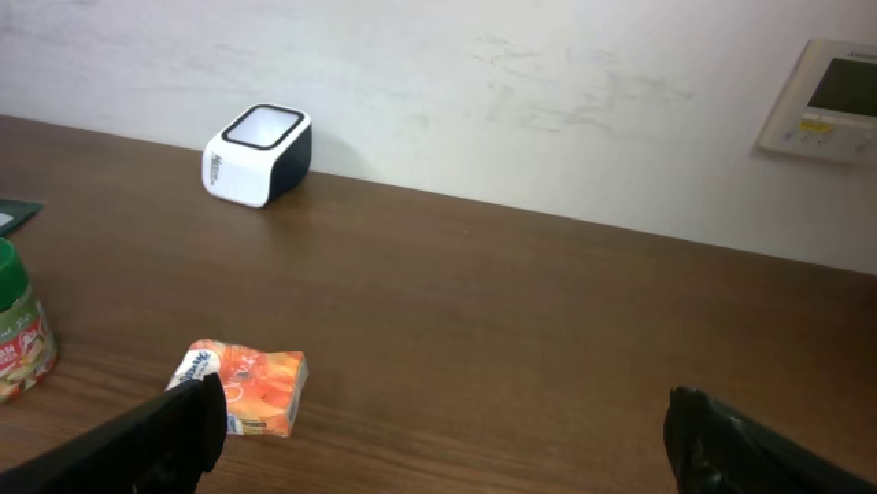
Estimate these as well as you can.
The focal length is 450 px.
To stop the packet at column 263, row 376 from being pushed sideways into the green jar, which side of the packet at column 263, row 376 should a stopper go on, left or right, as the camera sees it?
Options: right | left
left
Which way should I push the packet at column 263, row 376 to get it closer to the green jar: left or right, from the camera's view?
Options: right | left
left
